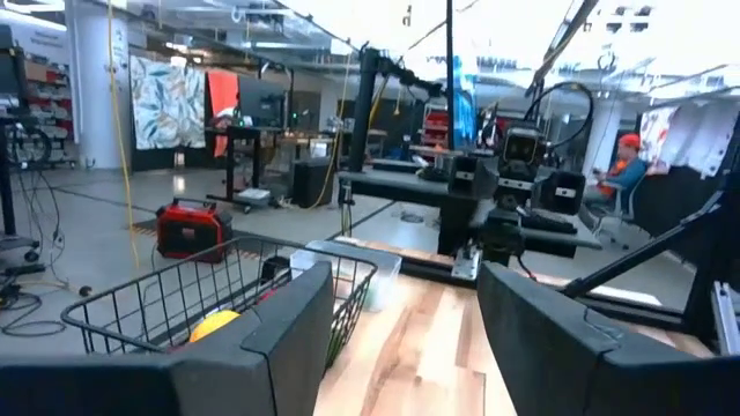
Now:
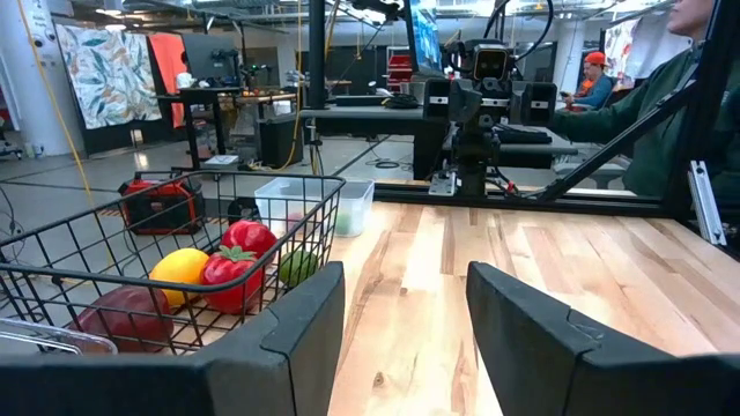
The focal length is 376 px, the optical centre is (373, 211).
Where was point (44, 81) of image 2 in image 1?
[111, 103]
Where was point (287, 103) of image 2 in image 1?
[323, 146]
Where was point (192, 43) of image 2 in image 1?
[247, 86]
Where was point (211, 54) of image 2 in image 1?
[261, 97]
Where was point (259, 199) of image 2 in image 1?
[294, 264]
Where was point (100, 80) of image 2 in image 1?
[157, 106]
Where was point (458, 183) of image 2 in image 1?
[481, 266]
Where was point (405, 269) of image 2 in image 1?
[421, 355]
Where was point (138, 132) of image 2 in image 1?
[181, 156]
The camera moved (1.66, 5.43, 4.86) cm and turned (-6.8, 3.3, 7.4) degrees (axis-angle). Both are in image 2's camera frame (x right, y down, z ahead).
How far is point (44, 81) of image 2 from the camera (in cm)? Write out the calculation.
Match in image 1: (111, 103)
Lens distortion: small
With the camera's turn undone = (111, 103) rotated by (6.8, -3.3, -7.4) degrees = (50, 86)
Shift in x = 50 - 44 = 6 px, too small to triangulate
Estimated depth ≈ 476.0 cm
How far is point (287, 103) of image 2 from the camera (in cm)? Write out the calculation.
Match in image 1: (323, 146)
Lens distortion: small
With the camera's turn undone = (323, 146) rotated by (6.8, -3.3, -7.4) degrees = (288, 107)
Shift in y = 107 - 103 = 4 px, too small to triangulate
Estimated depth ≈ 487.0 cm
